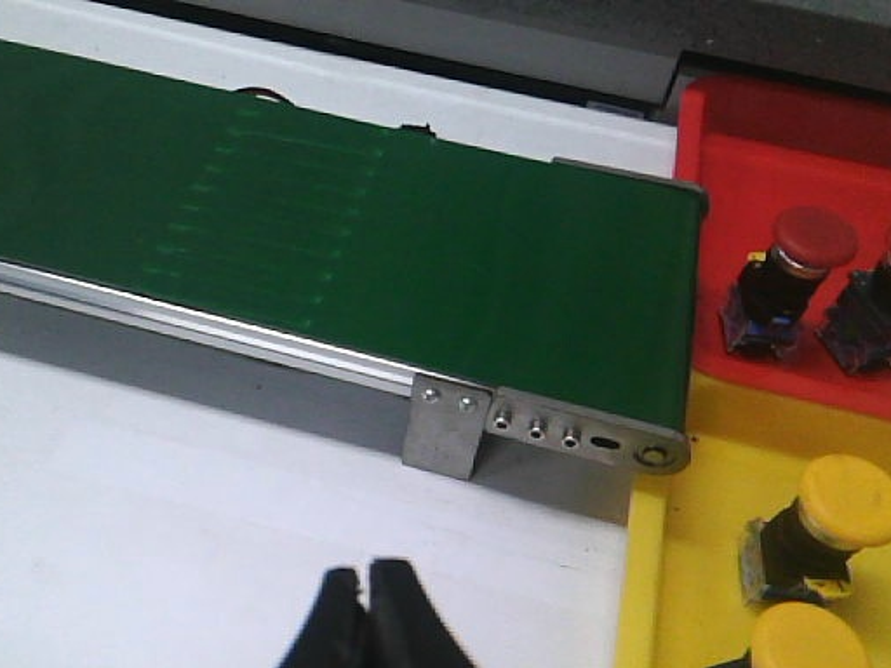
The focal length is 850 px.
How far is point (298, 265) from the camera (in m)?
0.384
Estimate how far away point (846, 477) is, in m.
0.320
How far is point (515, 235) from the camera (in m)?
0.400
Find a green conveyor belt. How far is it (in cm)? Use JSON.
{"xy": [475, 265], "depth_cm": 38.8}
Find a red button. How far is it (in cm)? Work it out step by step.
Pixel: (815, 239)
Edges: (775, 238), (857, 238)
Span in pixels = 857 - 775 = 82 px
Real span ~ 3.6 cm
Distance from the camera = focal length * real span / span in pixels = 850 * 3.6 / 82 = 37.3 cm
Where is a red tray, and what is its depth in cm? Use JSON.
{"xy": [766, 146], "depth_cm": 55.4}
